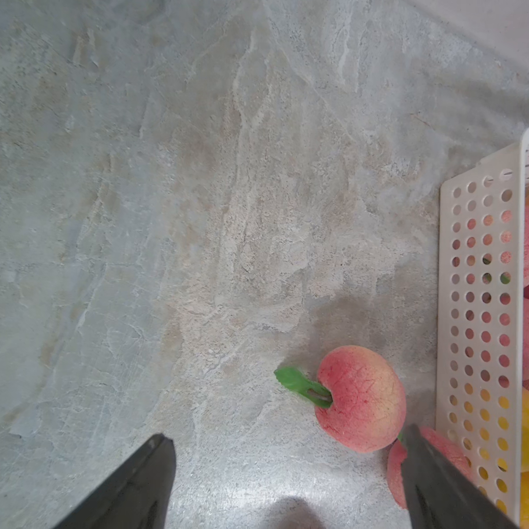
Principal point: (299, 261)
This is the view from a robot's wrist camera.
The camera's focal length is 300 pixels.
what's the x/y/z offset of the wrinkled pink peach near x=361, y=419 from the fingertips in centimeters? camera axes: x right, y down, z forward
4.4, 3.6, 9.2

